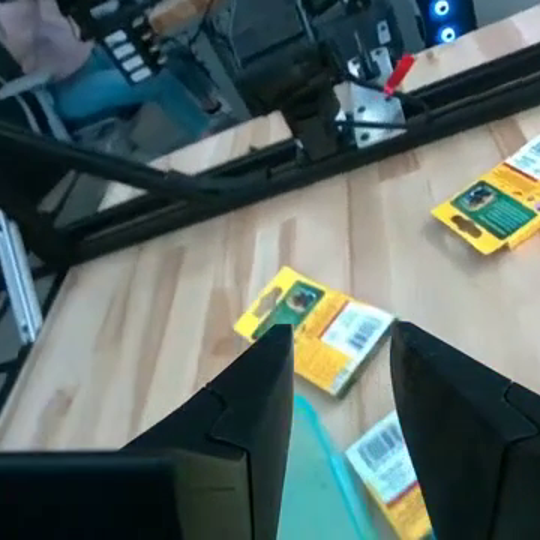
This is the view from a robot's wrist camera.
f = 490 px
**How far do the fingertips need to slide left or right to match up with the packet @ [314, 329]? Tell me briefly.**
The lateral shift required before the jaws line up with the packet @ [314, 329] is 0.003m left.

**Would the gripper still be short of the packet @ [314, 329] after advancing 0.3m in the direction it points? Yes or no?**
no

